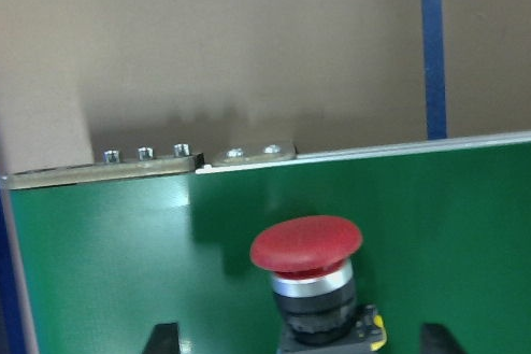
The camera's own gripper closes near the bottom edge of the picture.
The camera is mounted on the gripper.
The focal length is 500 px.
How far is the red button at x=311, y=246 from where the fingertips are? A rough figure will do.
3cm in a straight line.
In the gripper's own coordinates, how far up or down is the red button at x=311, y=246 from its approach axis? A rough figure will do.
Shift 3cm up.
